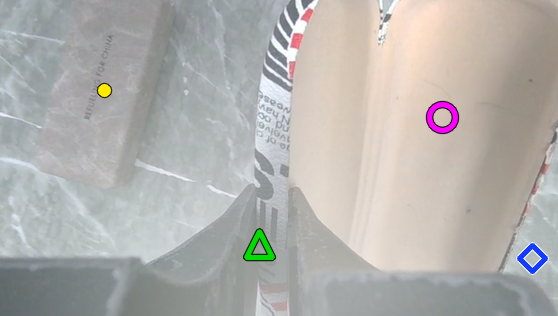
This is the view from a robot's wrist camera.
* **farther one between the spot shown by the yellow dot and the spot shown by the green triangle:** the spot shown by the yellow dot
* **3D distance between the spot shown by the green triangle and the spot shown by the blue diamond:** 31.0 cm
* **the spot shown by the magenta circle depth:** 14.4 cm
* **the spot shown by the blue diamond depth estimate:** 32.2 cm
